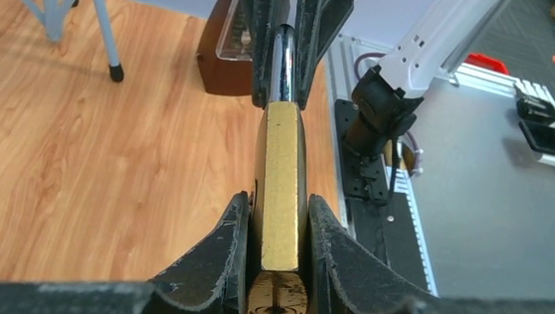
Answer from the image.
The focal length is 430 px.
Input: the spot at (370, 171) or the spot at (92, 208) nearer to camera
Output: The spot at (92, 208).
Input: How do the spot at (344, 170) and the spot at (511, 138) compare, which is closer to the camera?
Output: The spot at (344, 170).
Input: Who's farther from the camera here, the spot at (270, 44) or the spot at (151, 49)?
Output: The spot at (151, 49).
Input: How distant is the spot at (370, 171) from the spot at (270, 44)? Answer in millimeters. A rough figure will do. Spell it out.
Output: Five hundred fifteen millimetres.
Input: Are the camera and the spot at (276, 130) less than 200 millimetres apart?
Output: Yes.
